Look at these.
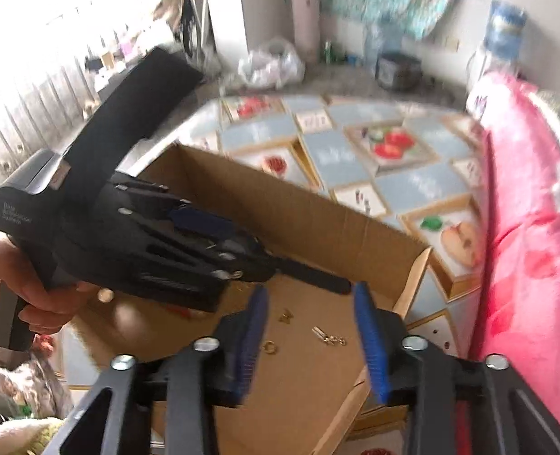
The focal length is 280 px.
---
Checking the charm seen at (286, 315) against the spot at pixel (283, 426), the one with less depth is the spot at pixel (283, 426).
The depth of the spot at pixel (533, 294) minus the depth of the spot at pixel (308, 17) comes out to -50.7 inches.
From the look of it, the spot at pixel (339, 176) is 15.4 inches from the camera.
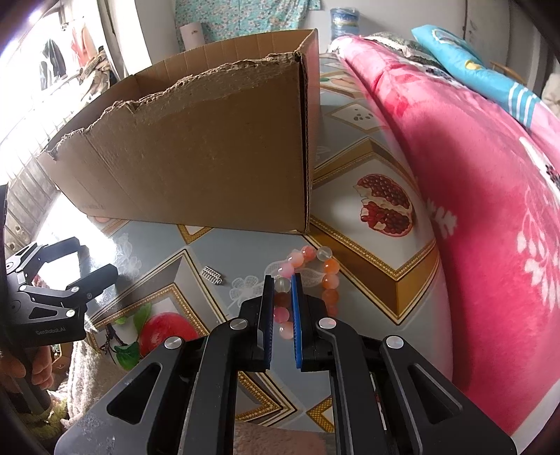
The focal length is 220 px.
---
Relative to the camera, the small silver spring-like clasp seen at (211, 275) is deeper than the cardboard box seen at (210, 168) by 1.3 inches.
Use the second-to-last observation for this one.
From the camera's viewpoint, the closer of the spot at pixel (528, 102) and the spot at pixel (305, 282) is the spot at pixel (305, 282).
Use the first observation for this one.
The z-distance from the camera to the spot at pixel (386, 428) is 7.6 inches.
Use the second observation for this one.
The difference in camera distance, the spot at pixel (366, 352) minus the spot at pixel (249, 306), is -1.0 inches.
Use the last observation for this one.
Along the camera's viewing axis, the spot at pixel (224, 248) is 5.8 inches out.
